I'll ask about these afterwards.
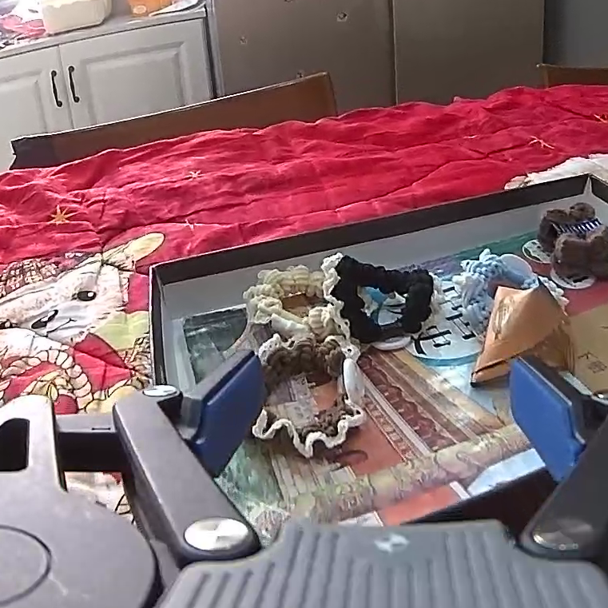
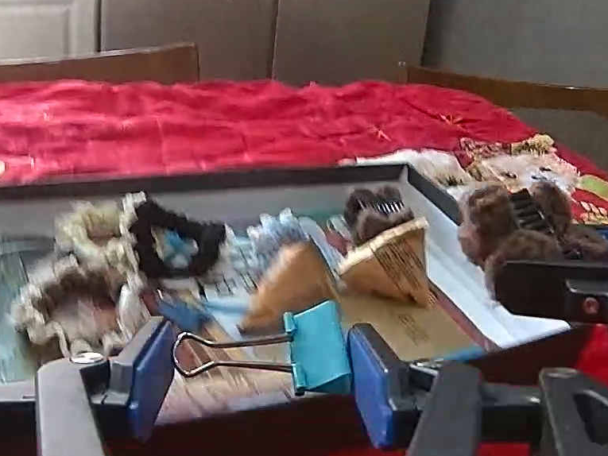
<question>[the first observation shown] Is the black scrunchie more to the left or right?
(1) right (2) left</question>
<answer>(1) right</answer>
